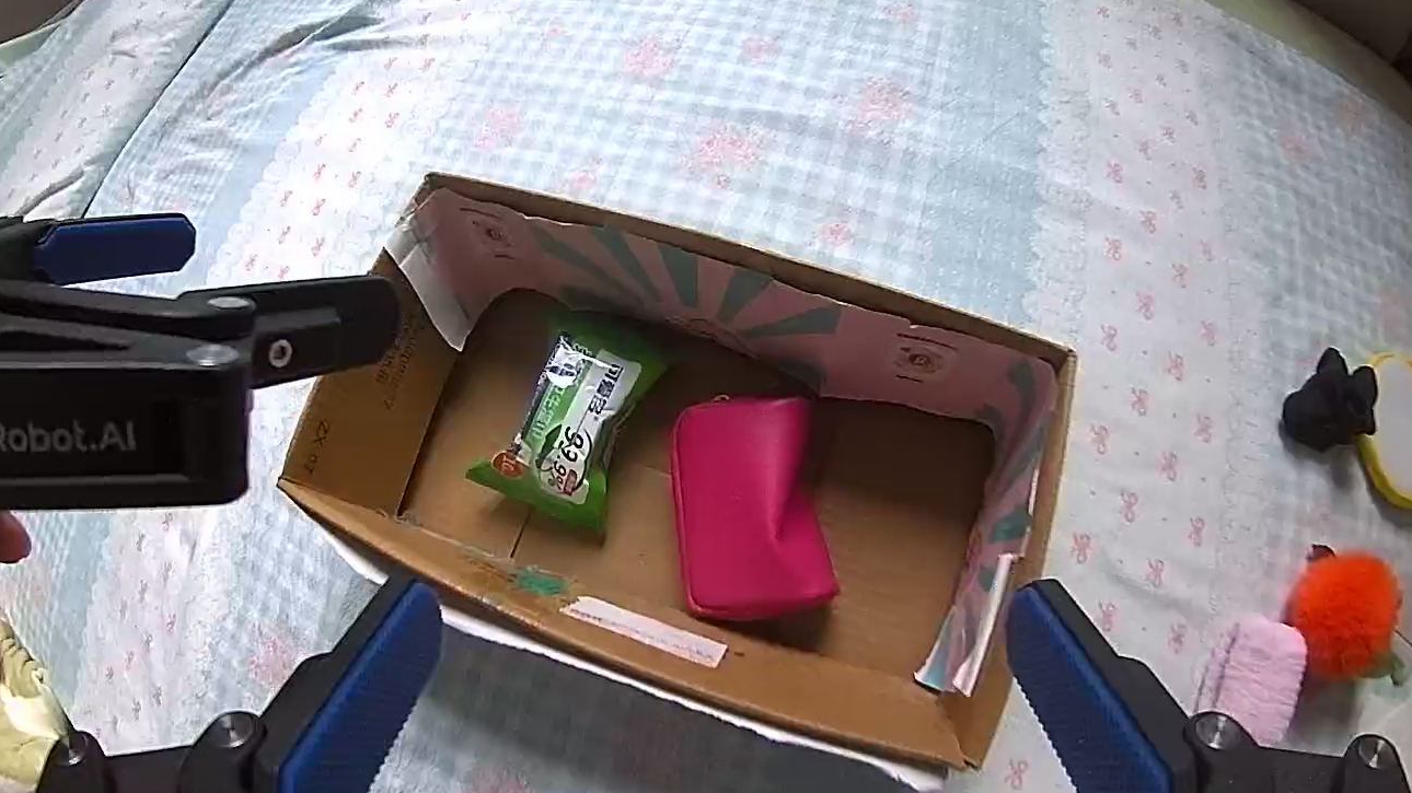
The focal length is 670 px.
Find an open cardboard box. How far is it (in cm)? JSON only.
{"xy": [355, 456], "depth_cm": 30.2}
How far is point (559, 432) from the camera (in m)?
0.31
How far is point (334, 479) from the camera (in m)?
0.29
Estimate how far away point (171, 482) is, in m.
0.07
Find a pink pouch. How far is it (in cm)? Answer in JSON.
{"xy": [743, 510], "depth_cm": 29.0}
